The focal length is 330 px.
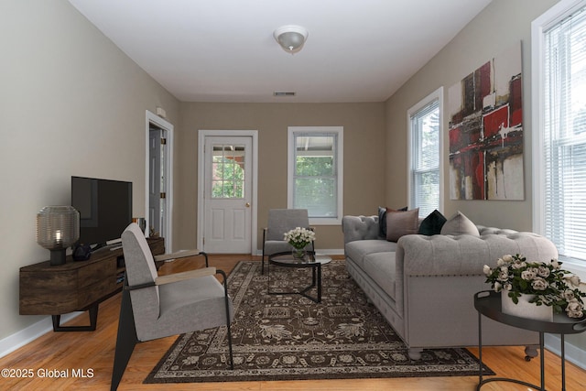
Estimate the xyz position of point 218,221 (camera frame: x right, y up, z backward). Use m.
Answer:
(-1.39, -0.48, -6.21)

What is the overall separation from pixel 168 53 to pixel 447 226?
12.0 feet

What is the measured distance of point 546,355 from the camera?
7.52 ft

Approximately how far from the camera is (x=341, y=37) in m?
3.64

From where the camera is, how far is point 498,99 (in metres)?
2.86

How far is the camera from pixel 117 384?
6.06 feet

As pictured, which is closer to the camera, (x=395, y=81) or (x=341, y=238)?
(x=395, y=81)

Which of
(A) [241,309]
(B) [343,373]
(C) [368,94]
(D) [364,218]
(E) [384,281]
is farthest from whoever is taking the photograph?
(C) [368,94]

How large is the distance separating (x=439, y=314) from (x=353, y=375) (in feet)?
2.13

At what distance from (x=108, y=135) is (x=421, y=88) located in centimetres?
394

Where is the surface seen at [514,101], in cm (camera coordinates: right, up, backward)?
(176, 75, -266)

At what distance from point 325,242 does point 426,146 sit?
2551mm

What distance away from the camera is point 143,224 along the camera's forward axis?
4.10m

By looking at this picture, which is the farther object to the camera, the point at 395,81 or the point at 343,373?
the point at 395,81

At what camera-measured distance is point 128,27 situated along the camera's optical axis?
3.46 metres

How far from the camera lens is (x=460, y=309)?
2100mm

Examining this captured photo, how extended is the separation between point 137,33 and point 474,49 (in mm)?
3456

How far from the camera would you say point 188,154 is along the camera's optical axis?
6156 millimetres

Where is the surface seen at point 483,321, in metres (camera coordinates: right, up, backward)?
(1.21, -0.80, -2.11)

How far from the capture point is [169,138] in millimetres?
5625

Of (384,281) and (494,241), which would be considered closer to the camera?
(494,241)

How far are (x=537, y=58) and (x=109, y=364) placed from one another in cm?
363

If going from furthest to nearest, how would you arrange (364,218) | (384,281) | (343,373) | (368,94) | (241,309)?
(368,94) > (364,218) > (241,309) > (384,281) > (343,373)
